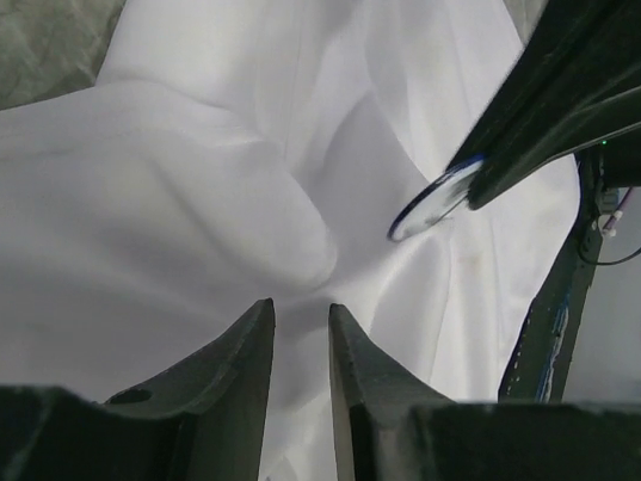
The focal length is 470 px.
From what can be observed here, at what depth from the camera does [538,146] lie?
12.7cm

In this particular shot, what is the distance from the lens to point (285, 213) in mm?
193

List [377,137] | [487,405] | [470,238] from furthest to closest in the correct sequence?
1. [470,238]
2. [377,137]
3. [487,405]

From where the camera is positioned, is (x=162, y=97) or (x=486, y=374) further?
(x=486, y=374)

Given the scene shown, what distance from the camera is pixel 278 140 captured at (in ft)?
0.688

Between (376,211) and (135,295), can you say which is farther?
(376,211)

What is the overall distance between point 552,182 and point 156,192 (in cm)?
34.8

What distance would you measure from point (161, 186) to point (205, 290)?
0.042m

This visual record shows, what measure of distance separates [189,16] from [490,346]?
11.49 inches

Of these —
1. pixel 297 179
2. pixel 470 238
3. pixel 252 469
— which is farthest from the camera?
pixel 470 238

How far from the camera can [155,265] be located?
0.168m

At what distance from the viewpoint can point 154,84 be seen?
6.54 inches

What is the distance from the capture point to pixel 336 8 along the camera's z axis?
0.234 metres

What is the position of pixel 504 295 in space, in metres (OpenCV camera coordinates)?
(0.144, 0.043, 0.364)

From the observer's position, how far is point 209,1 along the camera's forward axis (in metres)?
0.185

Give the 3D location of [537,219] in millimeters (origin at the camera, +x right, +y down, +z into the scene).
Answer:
(182, -18, 391)

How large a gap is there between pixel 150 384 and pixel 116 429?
42 millimetres

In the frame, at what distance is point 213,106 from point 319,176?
2.48 inches

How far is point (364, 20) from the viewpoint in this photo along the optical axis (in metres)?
0.247

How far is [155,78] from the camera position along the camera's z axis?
0.171m

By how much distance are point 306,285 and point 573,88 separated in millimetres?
124

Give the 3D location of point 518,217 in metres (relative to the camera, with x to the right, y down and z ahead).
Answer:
(0.160, -0.018, 0.377)

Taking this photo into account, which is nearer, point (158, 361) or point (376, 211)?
point (158, 361)
